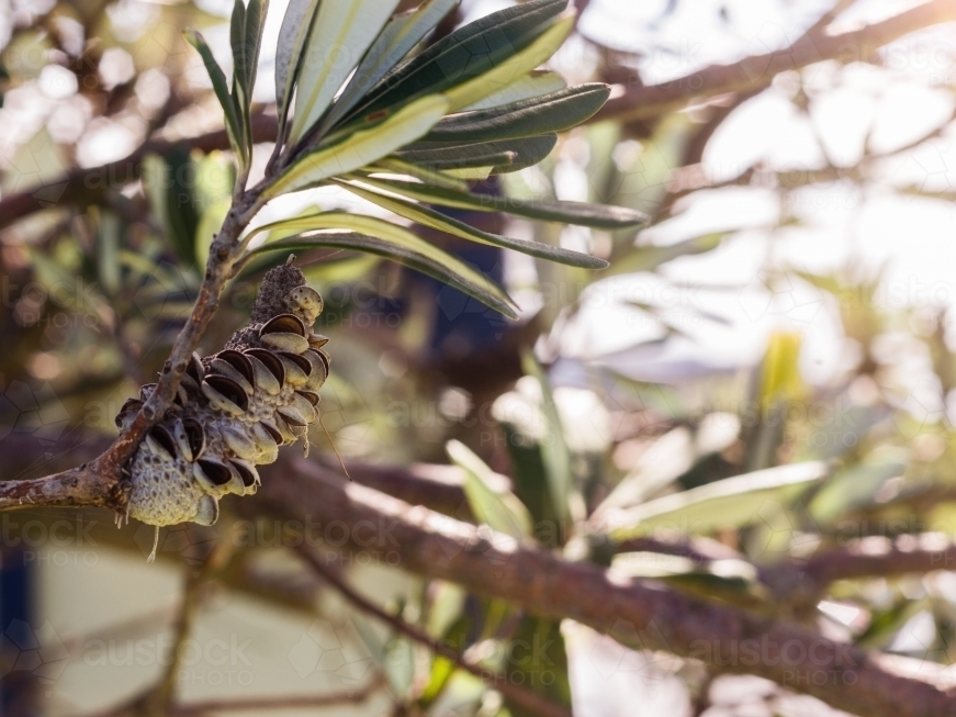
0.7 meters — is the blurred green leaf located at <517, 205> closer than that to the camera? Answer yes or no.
Yes.
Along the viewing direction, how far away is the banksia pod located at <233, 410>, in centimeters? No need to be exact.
In camera coordinates, the banksia pod located at <233, 410> has a depth of 45 centimeters.
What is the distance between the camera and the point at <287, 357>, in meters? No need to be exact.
The distance from the camera to the point at <287, 357> is 0.47 meters.
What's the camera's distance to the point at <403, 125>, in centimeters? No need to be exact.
Along the camera's viewing axis, the point at <403, 125> is 42 centimeters out.
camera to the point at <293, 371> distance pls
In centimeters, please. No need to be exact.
In this image, the depth of the point at <293, 371> is roughly 47 centimeters.
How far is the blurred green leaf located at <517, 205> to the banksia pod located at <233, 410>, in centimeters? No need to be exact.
The distance of the blurred green leaf located at <517, 205> from the banksia pod located at <233, 410> is about 12 centimeters.
